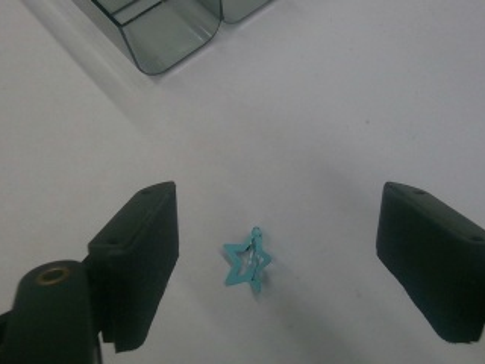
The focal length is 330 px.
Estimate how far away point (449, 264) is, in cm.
7.1
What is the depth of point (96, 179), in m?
0.176
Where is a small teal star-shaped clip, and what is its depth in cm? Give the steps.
Position in the image: (249, 263)
Edge pixels: (228, 260), (271, 258)
Apparent span = √((271 − 228)² + (260 − 258)²) = 43 px
Physical span ≈ 2.1 cm
Distance from the camera = focal length × physical span ÷ apparent span = 330 × 2.1 ÷ 43 = 16.1 cm
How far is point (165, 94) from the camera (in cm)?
19.5
